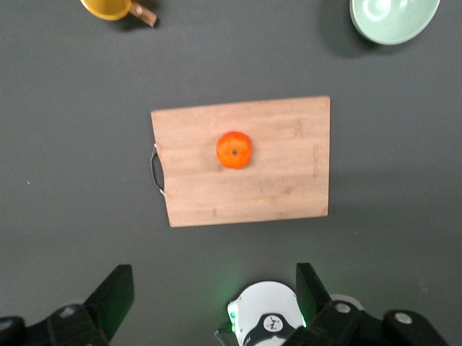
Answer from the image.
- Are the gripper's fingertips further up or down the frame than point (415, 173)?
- down
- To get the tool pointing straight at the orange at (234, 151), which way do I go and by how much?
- 1.3 cm to the right / 7.7 cm up
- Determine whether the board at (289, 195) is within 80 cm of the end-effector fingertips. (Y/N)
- Y
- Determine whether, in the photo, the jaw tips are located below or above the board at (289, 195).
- below
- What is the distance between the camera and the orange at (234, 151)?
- 48.1 cm
